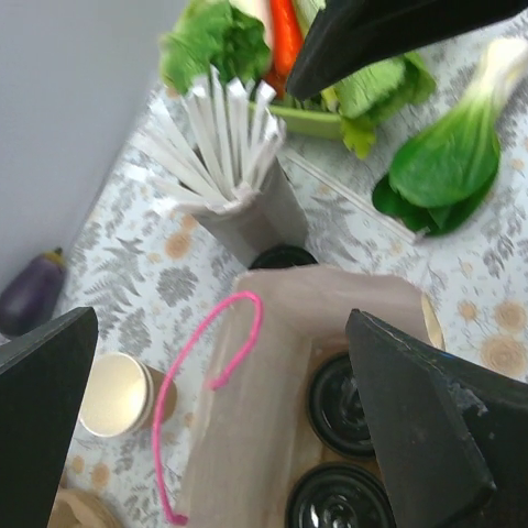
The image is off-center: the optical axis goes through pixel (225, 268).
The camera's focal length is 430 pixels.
What are the coordinates, in centimetres, of the takeout coffee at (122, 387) in a camera-centered frame with axes x right, y down, z forward? -> -10.9, 12.7, 45.8
Give three numbers, x, y, z, in centimetres: the position of the pink handle relative to the camera, with axes x right, y down, z forward. -> -0.7, 7.0, 25.8
camera frame is x right, y down, z forward. where is the aubergine, in centimetres? -> -28.3, 5.3, 60.8
